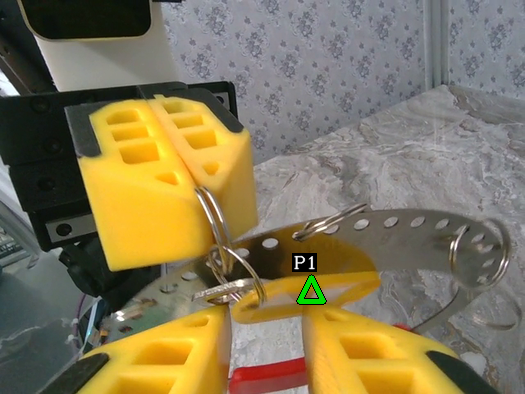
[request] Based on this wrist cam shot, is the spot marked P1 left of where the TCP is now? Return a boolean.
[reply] false
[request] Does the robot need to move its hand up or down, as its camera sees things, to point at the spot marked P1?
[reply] up
